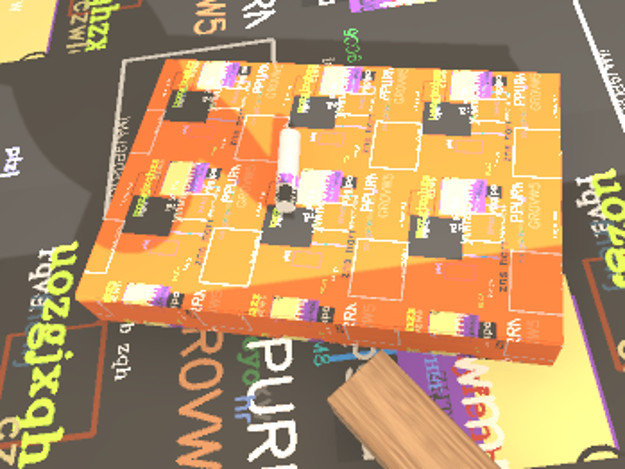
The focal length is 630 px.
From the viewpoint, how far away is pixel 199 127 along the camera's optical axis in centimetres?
34.4

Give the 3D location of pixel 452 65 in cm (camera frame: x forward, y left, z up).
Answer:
(37.5, -8.4, 10.2)

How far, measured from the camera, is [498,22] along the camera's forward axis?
15.24 inches

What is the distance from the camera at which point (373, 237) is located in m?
0.294

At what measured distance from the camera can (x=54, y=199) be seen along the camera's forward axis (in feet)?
1.216

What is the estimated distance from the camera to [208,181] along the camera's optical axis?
0.325 metres

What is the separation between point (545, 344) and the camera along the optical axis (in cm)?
25.7

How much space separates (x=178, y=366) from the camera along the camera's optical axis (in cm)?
30.8

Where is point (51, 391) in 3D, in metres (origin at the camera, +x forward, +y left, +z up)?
(0.312, 0.124, -0.075)

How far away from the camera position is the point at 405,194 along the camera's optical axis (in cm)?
30.3
